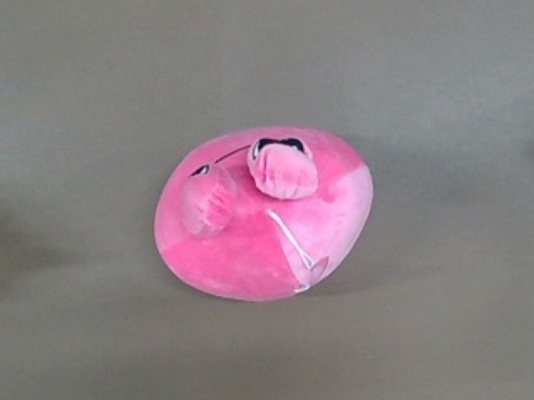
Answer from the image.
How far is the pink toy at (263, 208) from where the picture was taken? That's 48.9 cm.
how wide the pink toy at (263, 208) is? Just about 16.8 cm.
